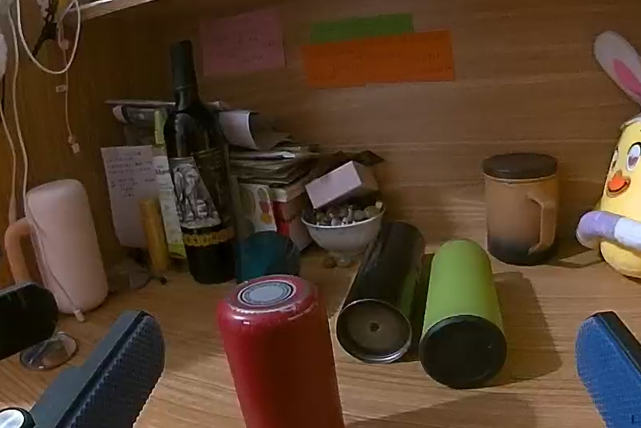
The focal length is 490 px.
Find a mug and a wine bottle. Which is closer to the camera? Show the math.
Mug: pixel (56, 220), depth ≈ 47.7 cm
Wine bottle: pixel (193, 134), depth ≈ 55.1 cm
Depths: 47.7 < 55.1
Closer to the camera: mug
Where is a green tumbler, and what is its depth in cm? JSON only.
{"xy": [463, 342], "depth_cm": 34.3}
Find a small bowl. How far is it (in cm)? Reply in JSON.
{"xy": [343, 241], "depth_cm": 61.4}
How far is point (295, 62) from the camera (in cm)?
68.5
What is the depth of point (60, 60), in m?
0.547
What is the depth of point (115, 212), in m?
0.651
